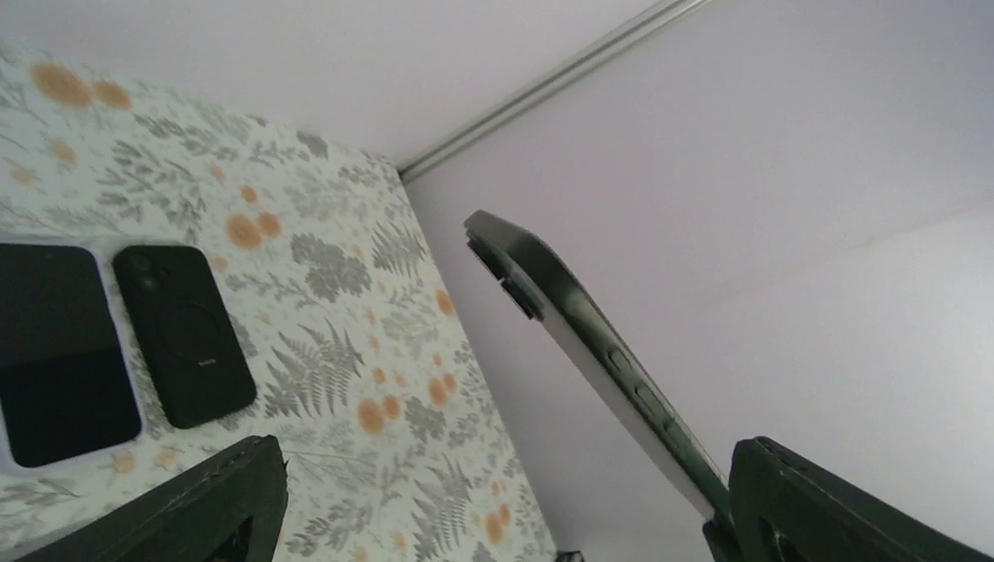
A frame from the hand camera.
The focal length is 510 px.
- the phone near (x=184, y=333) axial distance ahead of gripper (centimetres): 27.3
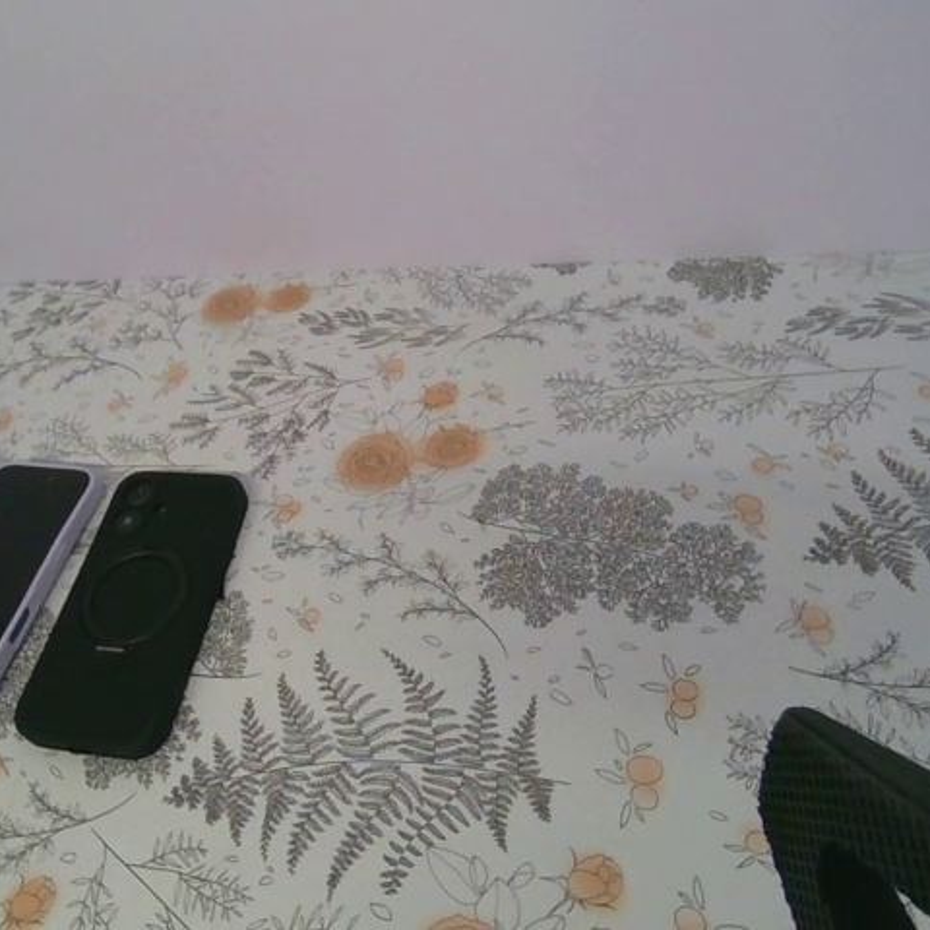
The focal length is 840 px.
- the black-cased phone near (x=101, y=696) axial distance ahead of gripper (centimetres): 22.0
